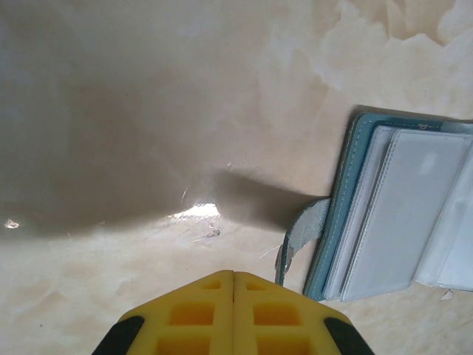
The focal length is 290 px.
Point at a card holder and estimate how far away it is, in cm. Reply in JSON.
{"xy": [423, 160], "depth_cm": 13.9}
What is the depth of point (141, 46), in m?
0.088
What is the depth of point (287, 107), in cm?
11.4
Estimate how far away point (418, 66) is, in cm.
13.1
